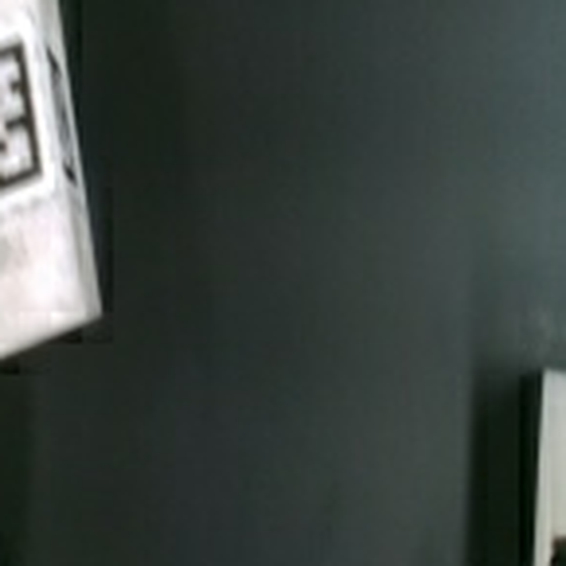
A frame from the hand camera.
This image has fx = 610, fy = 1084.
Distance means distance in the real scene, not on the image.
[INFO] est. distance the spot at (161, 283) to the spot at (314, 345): 0.047 m
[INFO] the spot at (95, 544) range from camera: 0.178 m
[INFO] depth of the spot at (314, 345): 0.188 m
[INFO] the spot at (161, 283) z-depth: 0.182 m
